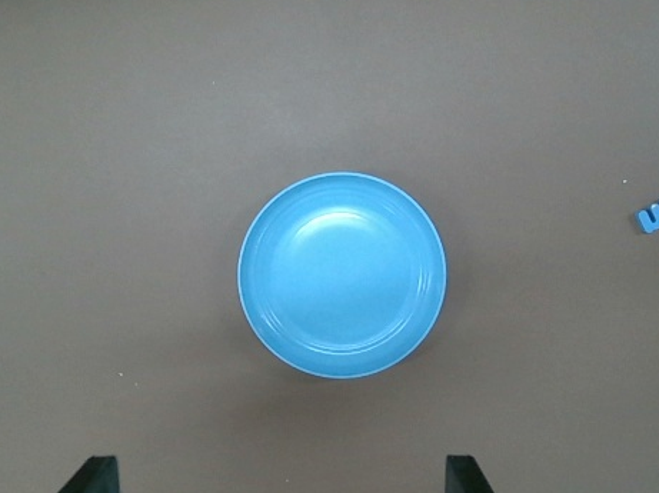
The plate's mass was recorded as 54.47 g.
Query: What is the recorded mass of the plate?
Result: The plate's recorded mass is 54.47 g.
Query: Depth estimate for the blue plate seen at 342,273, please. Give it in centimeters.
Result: It's roughly 54.4 cm from the lens.
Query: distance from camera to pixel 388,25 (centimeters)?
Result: Roughly 53.1 cm from the viewpoint.
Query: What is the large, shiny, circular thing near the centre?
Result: A blue plate.
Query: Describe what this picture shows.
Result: A round blue plate sits on a plain grey-brown surface, with part of a small blue object at the right edge and two dark gripper tips at the bottom.
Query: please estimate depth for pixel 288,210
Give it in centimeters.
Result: Its depth is about 53.3 cm.
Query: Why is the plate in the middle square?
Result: The plate isn't square; it is round.
